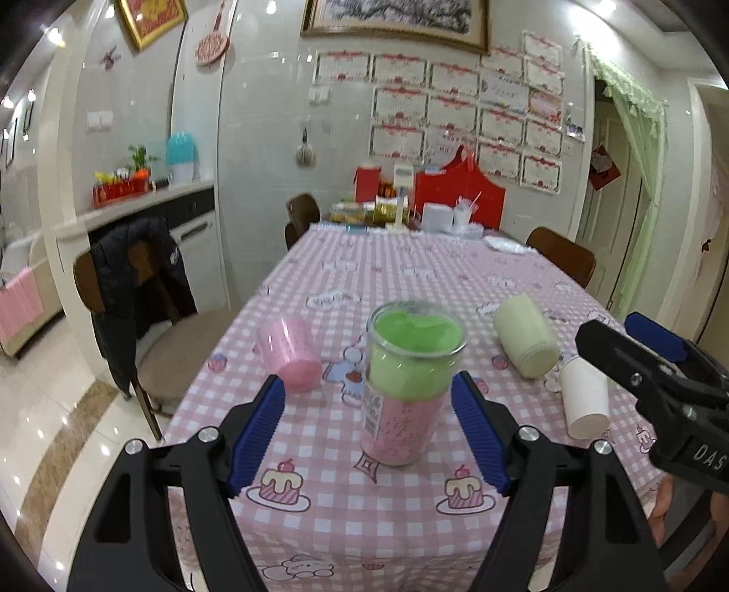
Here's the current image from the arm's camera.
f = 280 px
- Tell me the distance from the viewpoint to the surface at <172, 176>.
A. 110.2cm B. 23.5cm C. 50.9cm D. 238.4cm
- A
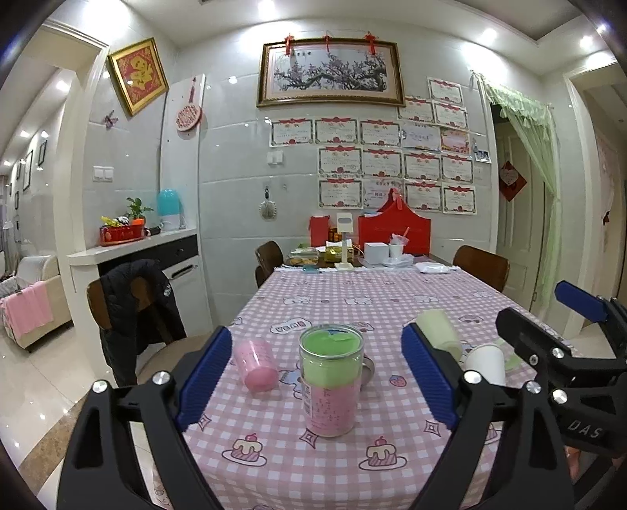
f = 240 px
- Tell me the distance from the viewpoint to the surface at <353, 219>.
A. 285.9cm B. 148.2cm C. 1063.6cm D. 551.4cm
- B
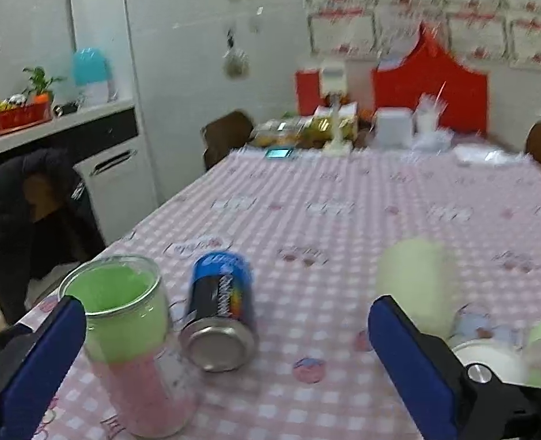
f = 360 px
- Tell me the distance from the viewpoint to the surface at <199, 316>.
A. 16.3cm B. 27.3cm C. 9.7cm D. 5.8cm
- B
